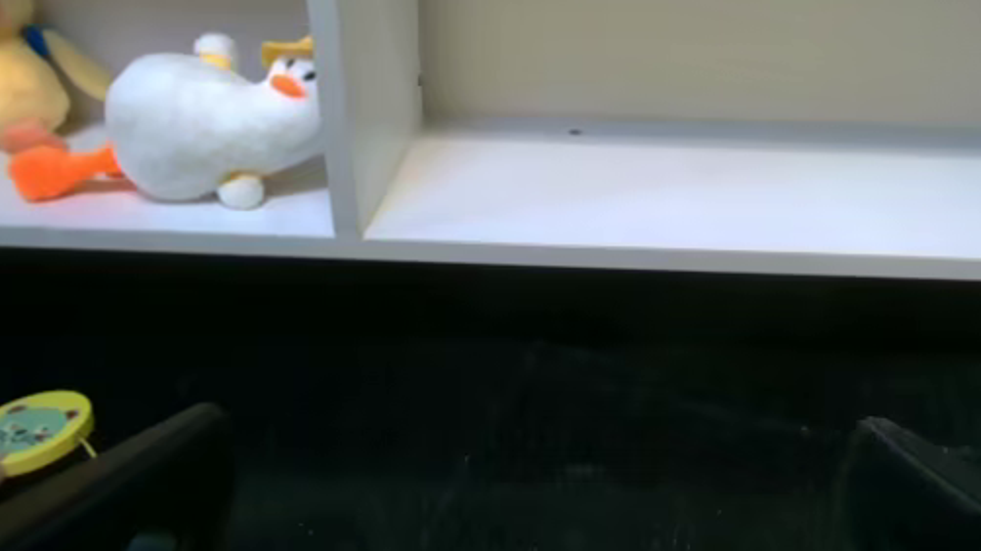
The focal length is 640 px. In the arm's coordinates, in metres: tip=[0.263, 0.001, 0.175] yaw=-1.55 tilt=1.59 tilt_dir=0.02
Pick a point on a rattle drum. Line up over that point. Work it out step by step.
Rattle drum: pixel (14, 434)
Spot straight below the gripper: below the picture
Error right in the picture ≈ -0.240 m
Error up in the picture ≈ 0.134 m
Picture right, in the arm's axes = (cos(yaw), sin(yaw)) = (cos(-1.55), sin(-1.55)) = (0.021, -1.000)
Picture up, in the arm's axes = (-sin(yaw), cos(yaw)) = (1.000, 0.021)
Move = error right × picture right + error up × picture up = -0.240 × (0.021, -1.000) + 0.134 × (1.000, 0.021) = (0.129, 0.243) m
Target = tip + move = (0.263, 0.001) + (0.129, 0.243) = (0.392, 0.244) m
Length of the move = √(0.129² + 0.243²) = 0.275 m
Lined up to begin with (within 0.02 m)? 0.275 ≥ 0.02, so no
